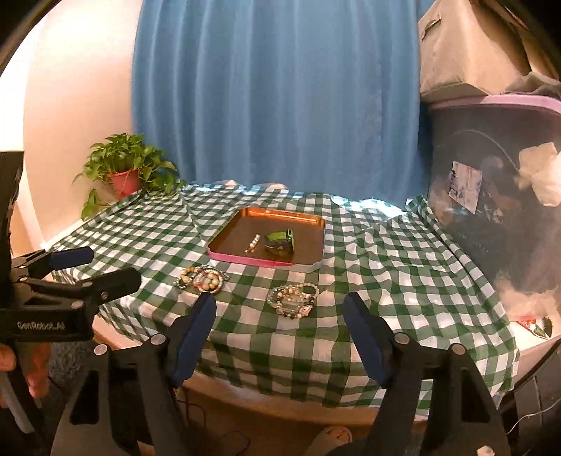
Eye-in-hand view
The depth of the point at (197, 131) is 73.5 cm.
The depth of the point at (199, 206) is 69.8 cm.
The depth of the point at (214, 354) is 28.9 cm.
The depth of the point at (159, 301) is 32.2 cm.
